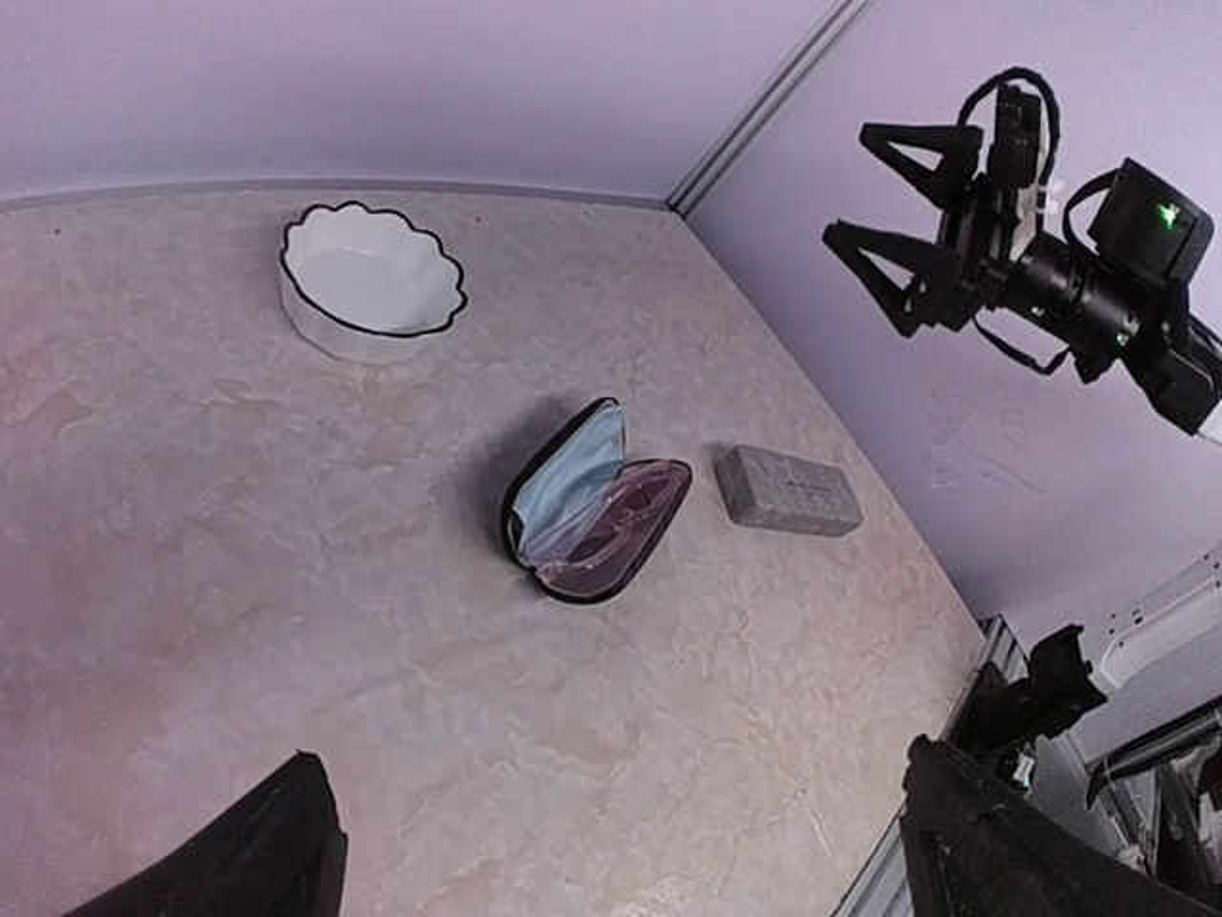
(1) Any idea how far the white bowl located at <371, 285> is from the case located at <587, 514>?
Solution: My estimate is 23.7 centimetres.
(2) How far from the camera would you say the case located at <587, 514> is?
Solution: About 44.2 centimetres from the camera.
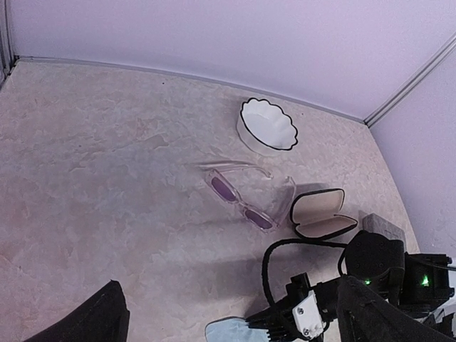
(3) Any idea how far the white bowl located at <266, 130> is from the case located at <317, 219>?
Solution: My estimate is 22.5 centimetres.
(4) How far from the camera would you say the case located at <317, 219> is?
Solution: About 48.8 centimetres from the camera.
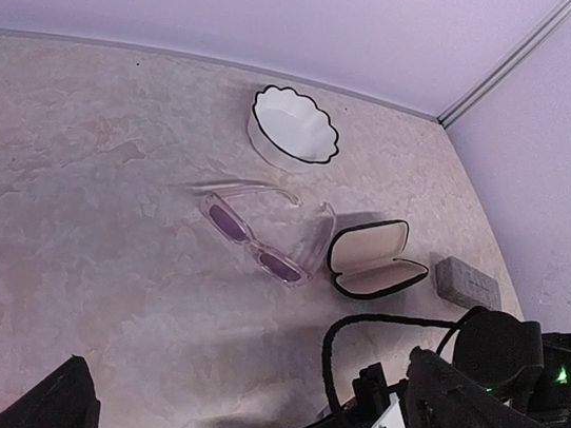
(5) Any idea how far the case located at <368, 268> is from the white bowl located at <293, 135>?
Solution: My estimate is 22.3 centimetres.
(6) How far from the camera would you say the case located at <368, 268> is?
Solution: About 48.6 centimetres from the camera.
